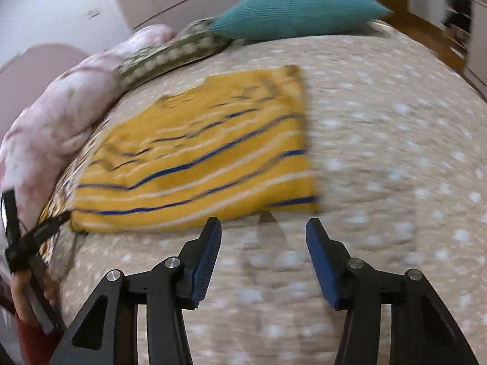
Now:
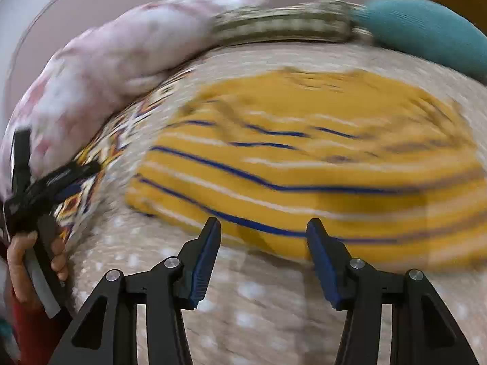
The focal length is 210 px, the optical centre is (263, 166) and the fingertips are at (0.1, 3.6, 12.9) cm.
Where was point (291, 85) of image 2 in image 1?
[160, 112]
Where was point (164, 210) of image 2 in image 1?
[86, 224]
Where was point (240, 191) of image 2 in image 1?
[112, 196]
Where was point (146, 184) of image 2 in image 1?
[76, 211]
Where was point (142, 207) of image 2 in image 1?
[75, 226]
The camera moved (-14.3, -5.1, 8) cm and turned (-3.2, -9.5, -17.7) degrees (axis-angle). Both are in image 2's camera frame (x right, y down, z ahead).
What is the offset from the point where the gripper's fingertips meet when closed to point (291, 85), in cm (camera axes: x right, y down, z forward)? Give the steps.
Match in image 1: (160, 112)
Lens distortion: too large to triangulate
Estimated depth ~ 30.6 cm
Right of the camera ~ 4.4 cm
Down from the camera ~ -12.6 cm
Offset = (right, down, depth) - fingertips = (4.4, -12.6, 30.6) - (0.1, 3.6, 12.9) = (4.3, -16.2, 17.7) cm
Between the fingers? no
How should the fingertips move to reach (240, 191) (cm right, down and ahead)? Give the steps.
Match in image 1: (112, 196)
Lens distortion: too large to triangulate
Estimated depth ~ 16.6 cm
Right of the camera = (x - centre x) * depth / focal length = (240 - 263) * 16.6 / 210 = -1.8 cm
Down from the camera = (y - centre y) * depth / focal length = (191 - 166) * 16.6 / 210 = 2.0 cm
Offset = (right, down, depth) - fingertips = (-1.8, 2.0, 16.6) - (0.1, 3.6, 12.9) = (-1.9, -1.6, 3.7) cm
Between the fingers? no
